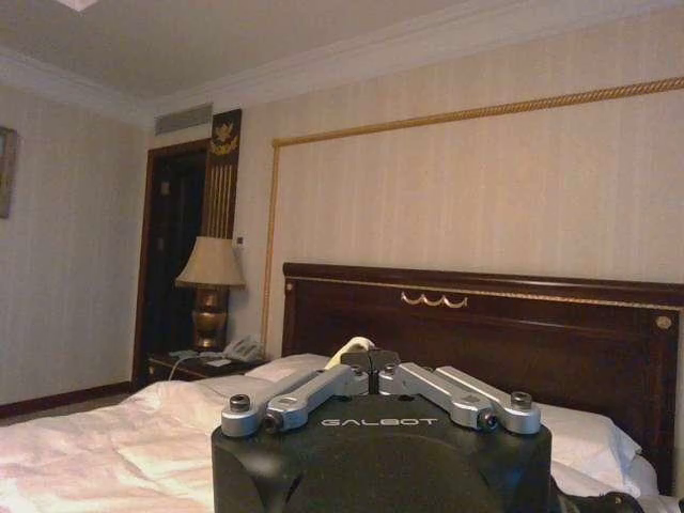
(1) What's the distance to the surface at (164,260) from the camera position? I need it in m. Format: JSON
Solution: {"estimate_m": 3.7}
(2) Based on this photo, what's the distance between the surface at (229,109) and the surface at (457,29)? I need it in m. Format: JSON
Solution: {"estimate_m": 1.7}
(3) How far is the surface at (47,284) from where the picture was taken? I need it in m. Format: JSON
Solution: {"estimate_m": 3.1}
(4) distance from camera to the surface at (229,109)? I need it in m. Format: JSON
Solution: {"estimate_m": 3.1}
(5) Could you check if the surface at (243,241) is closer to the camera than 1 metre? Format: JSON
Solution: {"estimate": false}
